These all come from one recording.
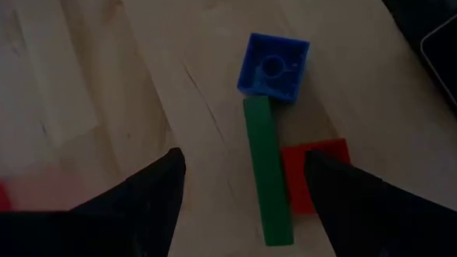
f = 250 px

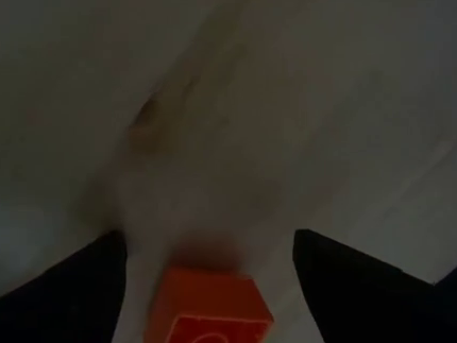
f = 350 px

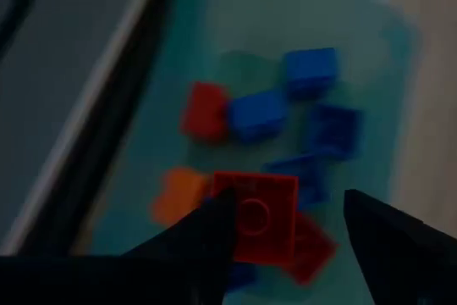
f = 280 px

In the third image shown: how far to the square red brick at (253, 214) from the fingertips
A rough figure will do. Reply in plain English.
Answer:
It measures 18 millimetres.
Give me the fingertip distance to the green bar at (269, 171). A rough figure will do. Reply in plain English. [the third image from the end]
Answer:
21 millimetres from the fingertips.
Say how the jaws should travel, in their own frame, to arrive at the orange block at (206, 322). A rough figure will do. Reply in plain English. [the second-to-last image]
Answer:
Estimate: 2 millimetres left, 21 millimetres down and 11 millimetres back.
